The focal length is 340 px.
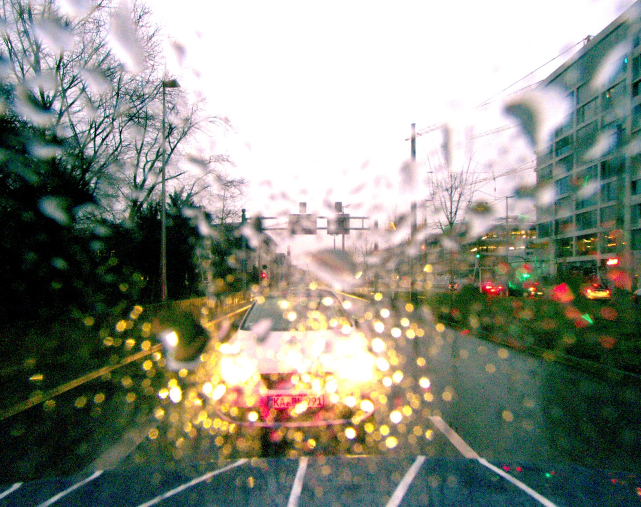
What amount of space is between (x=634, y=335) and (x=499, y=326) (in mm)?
3074

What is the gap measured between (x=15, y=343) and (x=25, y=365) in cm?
43

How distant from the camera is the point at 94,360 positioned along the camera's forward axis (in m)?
6.77

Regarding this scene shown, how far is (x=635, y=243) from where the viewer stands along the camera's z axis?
41804mm

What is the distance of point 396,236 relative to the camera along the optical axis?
2410cm

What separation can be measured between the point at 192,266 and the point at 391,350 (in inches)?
645

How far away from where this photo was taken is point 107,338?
756 centimetres

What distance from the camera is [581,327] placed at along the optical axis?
1067 centimetres

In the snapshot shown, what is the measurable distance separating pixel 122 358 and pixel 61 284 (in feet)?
8.44

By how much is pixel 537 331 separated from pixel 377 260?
62.6 feet

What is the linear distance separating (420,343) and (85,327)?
7794mm

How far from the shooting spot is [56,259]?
302 inches

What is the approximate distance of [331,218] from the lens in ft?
95.4

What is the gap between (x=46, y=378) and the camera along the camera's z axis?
5583mm

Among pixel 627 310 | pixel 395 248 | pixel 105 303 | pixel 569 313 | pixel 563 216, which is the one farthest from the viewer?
pixel 563 216

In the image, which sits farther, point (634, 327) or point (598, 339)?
point (634, 327)

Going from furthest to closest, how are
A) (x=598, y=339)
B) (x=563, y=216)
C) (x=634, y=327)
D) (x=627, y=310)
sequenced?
1. (x=563, y=216)
2. (x=627, y=310)
3. (x=634, y=327)
4. (x=598, y=339)

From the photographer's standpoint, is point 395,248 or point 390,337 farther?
point 395,248

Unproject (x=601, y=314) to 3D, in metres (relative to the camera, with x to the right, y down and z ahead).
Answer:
(11.15, 2.48, 14.03)

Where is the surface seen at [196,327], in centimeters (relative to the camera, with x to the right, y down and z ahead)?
(-437, 262, 1174)

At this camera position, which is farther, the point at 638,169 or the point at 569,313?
the point at 638,169

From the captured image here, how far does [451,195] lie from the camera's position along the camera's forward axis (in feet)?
46.3

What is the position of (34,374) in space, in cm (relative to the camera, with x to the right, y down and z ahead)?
(-484, 203, 544)
